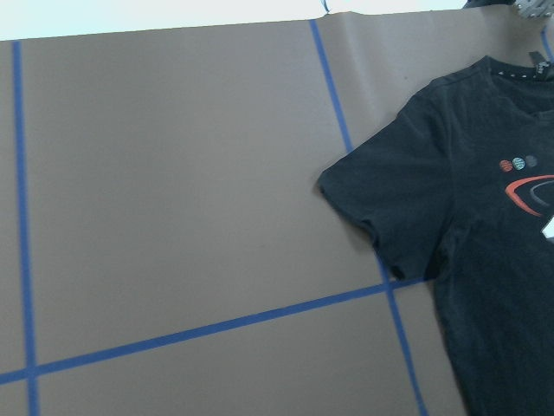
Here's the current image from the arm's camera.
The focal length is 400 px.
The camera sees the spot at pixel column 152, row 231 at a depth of 47 cm.
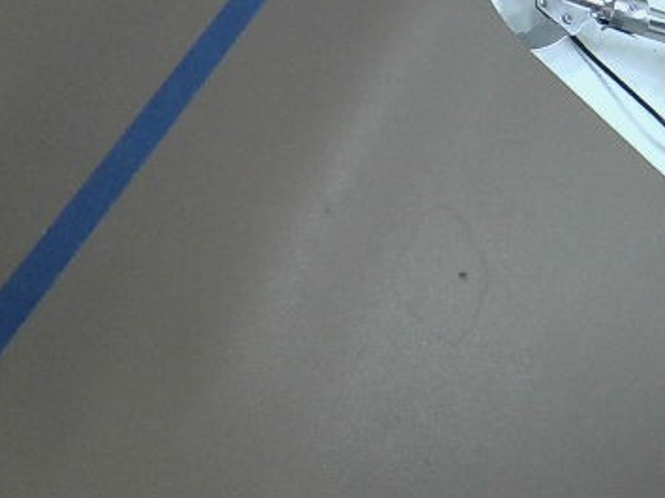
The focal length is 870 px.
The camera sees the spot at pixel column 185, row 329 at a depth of 26 cm.
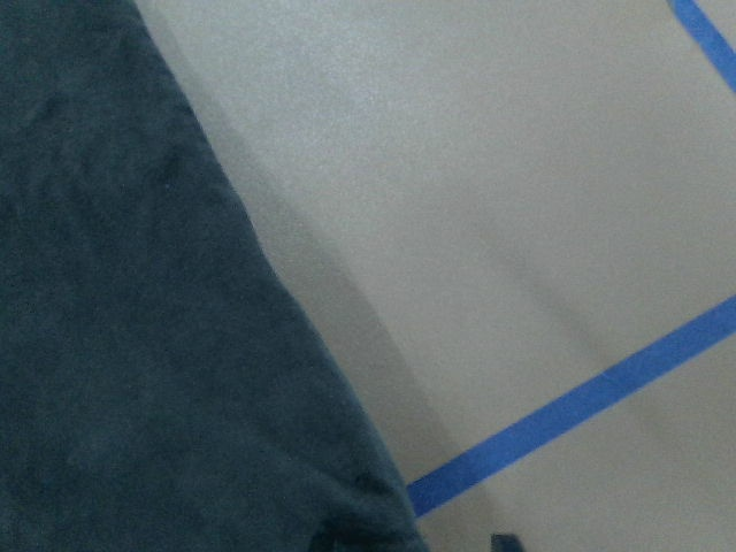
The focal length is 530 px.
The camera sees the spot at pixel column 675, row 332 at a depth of 17 cm.
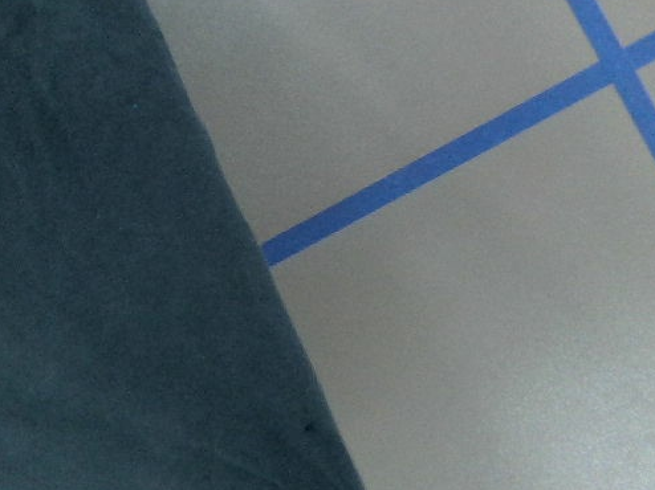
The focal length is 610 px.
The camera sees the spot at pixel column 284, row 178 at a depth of 25 cm.
